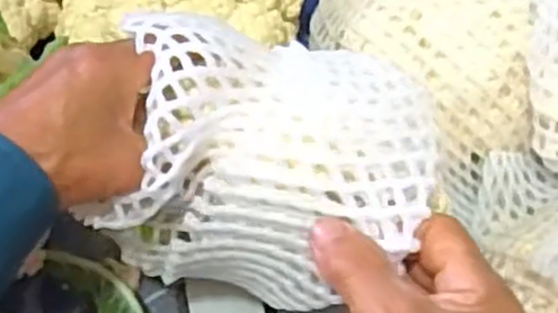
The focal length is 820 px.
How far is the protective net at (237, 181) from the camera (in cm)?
41.1
